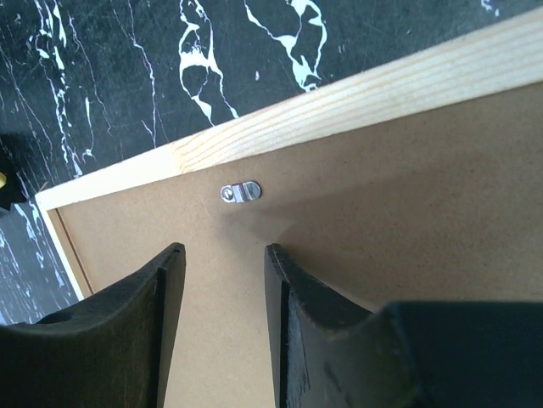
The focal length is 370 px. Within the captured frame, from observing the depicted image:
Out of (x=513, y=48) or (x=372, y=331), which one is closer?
(x=372, y=331)

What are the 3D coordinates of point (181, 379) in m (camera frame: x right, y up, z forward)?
(-0.063, -0.122, 0.249)

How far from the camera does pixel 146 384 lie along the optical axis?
85 millimetres

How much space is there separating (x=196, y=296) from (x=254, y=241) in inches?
2.55

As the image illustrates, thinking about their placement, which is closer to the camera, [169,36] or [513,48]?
[513,48]

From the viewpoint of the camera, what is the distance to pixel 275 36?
132mm

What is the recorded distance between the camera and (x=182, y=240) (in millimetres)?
193

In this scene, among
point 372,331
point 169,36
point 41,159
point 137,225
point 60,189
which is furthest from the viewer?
point 41,159

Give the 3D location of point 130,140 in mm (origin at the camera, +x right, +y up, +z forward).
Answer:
(-82, 37, 207)

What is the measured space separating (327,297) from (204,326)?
5.46 inches

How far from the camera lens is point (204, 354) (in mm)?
219

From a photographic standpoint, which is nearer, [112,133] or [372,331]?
[372,331]

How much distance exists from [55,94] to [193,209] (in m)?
0.150

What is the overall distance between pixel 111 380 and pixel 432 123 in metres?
0.098

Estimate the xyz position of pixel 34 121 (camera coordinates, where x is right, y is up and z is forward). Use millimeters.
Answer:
(-188, 66, 276)

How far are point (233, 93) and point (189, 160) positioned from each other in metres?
0.033

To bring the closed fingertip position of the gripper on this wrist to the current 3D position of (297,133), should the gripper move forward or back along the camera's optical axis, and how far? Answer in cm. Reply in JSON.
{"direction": "back", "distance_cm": 3.0}

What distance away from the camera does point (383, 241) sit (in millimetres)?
125

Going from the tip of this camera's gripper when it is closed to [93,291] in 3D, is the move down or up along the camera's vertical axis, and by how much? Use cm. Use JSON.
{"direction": "down", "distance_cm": 5.4}

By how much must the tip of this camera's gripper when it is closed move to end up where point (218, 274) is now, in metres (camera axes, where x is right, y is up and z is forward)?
(-0.007, -0.016, 0.036)

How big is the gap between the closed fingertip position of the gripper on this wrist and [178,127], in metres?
0.069

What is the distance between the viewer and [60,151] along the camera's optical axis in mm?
265

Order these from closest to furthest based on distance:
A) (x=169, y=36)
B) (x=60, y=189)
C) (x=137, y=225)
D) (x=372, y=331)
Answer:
(x=372, y=331)
(x=169, y=36)
(x=137, y=225)
(x=60, y=189)

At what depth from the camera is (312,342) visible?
0.056 m

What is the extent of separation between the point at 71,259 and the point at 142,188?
13.8 cm

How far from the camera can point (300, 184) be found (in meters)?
0.136

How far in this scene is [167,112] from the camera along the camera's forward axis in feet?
0.590
